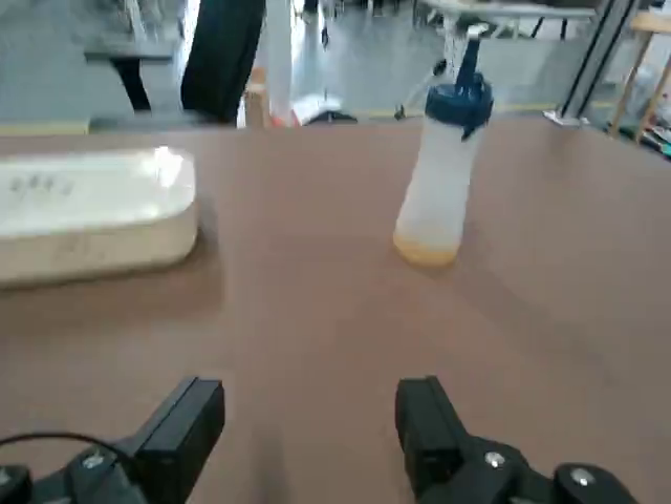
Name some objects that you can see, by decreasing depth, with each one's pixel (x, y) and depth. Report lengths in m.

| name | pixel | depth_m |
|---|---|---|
| wooden stool | [646, 24] | 2.042 |
| black office chair | [225, 37] | 0.926 |
| white plastic container | [431, 217] | 0.367 |
| white plastic container | [62, 217] | 0.319 |

